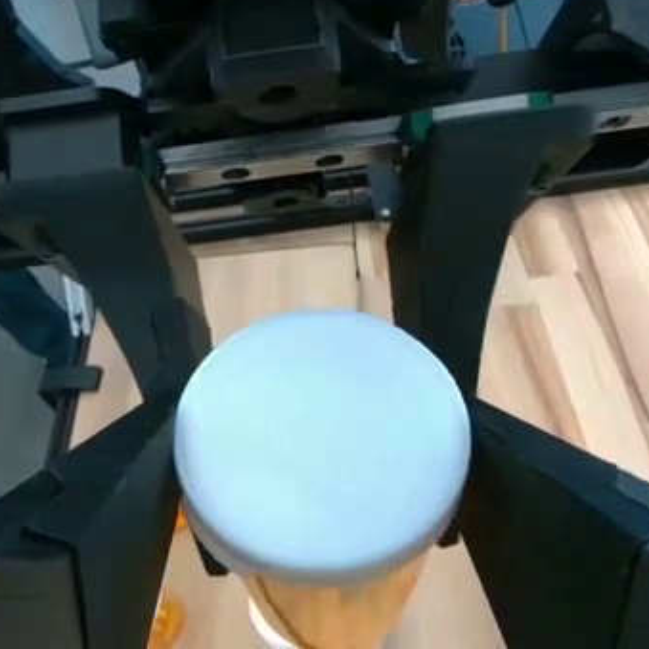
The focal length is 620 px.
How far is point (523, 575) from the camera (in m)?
0.079
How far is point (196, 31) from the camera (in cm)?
11.6
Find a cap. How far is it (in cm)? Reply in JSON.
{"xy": [207, 487], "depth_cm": 8.8}
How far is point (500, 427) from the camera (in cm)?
8.8
